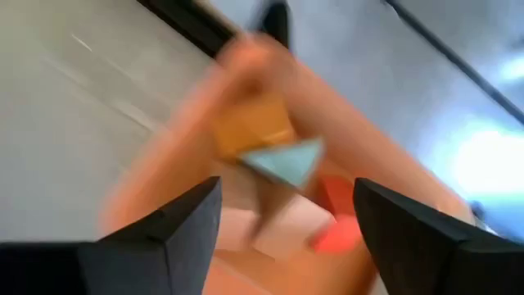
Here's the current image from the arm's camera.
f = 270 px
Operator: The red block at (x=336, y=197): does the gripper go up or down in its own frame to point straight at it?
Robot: down
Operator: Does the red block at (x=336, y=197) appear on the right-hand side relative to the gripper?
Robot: Yep.
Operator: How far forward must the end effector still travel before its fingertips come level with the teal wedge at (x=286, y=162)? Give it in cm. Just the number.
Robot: 6.7
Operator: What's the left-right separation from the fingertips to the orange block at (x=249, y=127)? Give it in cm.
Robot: 1.8 to the left
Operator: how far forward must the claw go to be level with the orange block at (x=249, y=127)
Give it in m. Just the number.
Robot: 0.069
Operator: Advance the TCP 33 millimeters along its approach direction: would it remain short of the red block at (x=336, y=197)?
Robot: Yep.
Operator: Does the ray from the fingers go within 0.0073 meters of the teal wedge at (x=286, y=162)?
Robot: Nope.
